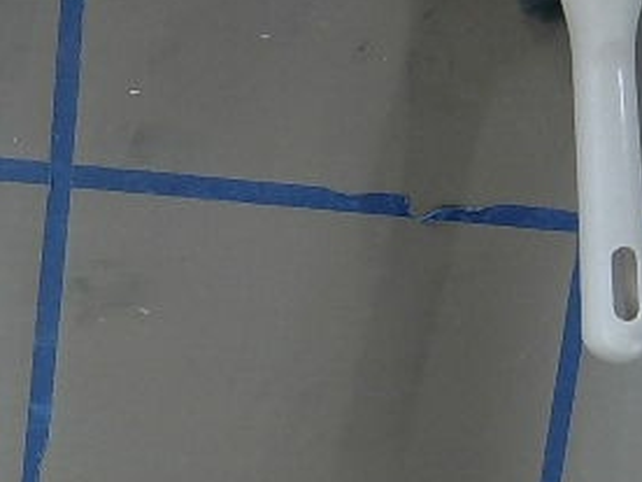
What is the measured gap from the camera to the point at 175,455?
47.7cm

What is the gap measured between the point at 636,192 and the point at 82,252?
0.224m

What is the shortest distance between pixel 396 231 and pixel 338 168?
0.126ft

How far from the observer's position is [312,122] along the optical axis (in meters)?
0.467

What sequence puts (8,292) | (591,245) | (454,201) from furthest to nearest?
1. (454,201)
2. (8,292)
3. (591,245)

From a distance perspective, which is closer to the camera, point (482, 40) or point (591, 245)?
point (591, 245)

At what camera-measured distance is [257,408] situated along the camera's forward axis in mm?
481

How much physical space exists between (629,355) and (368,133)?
0.142 meters

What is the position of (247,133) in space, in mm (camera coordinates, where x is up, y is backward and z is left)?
(46, -462, 32)

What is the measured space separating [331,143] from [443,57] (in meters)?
0.061

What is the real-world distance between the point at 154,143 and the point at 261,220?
0.187 feet

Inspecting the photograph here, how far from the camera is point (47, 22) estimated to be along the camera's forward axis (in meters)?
0.439

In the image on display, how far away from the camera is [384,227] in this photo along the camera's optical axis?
1.575ft

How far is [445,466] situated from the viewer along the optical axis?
0.503 m

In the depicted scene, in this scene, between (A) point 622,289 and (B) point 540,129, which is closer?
(A) point 622,289

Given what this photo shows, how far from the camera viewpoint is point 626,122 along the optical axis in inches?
16.71

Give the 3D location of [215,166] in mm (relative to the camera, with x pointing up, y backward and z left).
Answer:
(32, -461, 45)

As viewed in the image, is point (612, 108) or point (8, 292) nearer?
point (612, 108)

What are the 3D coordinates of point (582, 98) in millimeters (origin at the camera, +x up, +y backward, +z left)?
(55, -427, -100)

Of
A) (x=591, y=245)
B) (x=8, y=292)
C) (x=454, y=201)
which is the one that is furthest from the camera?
(x=454, y=201)

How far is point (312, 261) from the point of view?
47.6 centimetres

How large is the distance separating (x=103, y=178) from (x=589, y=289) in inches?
7.92

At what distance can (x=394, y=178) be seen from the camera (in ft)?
1.566
